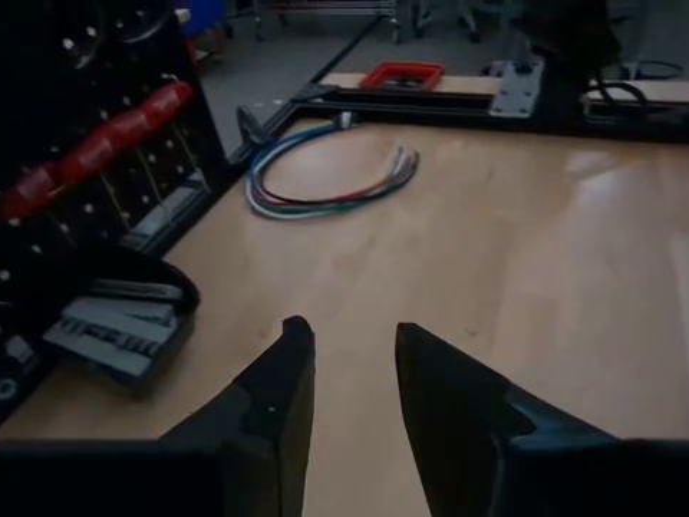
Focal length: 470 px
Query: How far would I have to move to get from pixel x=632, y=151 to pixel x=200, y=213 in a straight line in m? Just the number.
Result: 0.510
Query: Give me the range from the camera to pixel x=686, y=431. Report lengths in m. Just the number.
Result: 0.310
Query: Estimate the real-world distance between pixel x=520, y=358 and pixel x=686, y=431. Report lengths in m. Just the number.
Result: 0.106
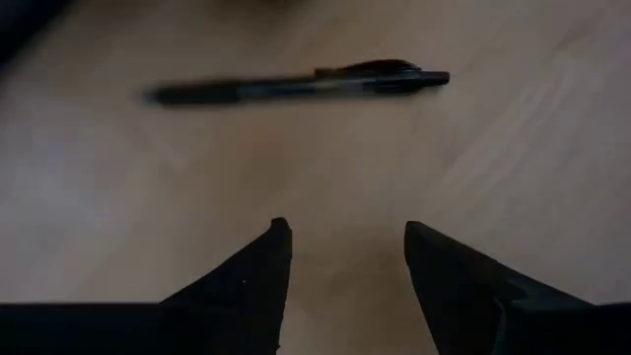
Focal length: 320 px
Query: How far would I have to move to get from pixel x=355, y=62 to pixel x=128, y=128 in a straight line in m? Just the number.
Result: 0.114
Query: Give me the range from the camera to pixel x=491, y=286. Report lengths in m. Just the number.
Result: 0.063
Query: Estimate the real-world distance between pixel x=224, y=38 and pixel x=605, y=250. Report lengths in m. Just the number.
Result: 0.184
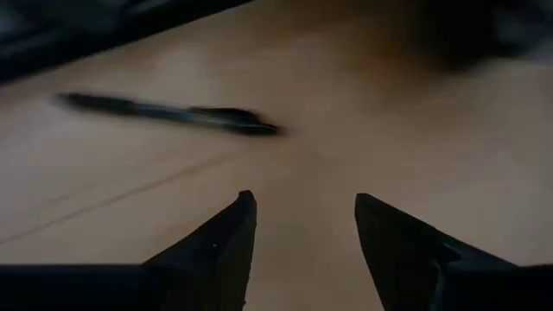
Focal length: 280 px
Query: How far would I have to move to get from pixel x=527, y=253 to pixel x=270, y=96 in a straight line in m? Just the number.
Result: 0.173
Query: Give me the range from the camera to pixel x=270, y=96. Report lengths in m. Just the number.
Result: 0.183
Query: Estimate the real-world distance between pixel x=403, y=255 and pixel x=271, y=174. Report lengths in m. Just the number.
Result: 0.102
